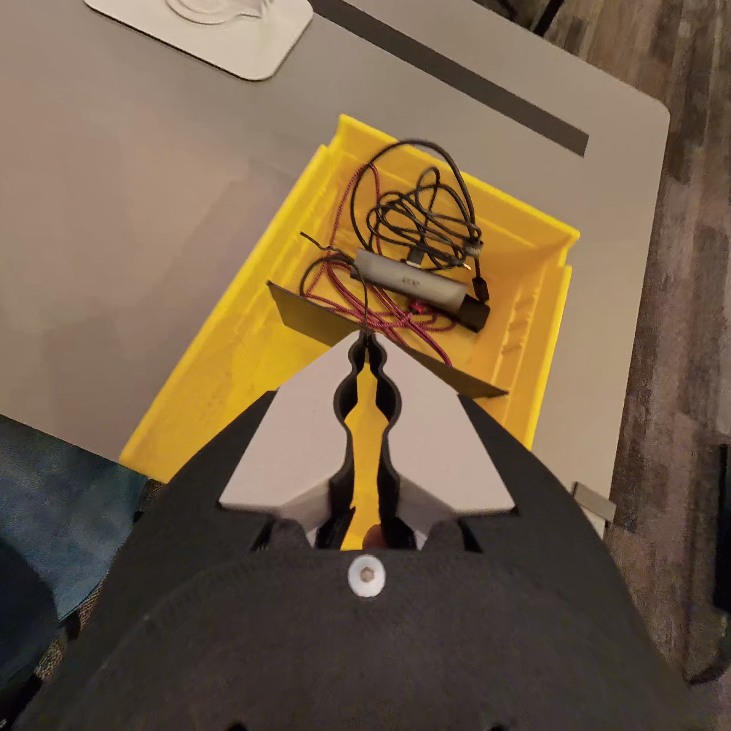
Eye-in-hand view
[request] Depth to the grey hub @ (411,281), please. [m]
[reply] Estimated at 0.284 m.
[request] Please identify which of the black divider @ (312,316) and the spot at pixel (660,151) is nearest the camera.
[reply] Closer: the black divider @ (312,316)
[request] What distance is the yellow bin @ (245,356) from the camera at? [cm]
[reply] 23.6 cm from the camera.
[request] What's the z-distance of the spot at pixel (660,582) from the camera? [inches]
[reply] Depth: 39.7 in.
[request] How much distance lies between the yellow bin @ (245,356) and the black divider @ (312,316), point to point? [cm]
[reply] Best guess: 6.0 cm.
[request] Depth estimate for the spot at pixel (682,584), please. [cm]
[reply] Roughly 101.9 cm from the viewpoint.
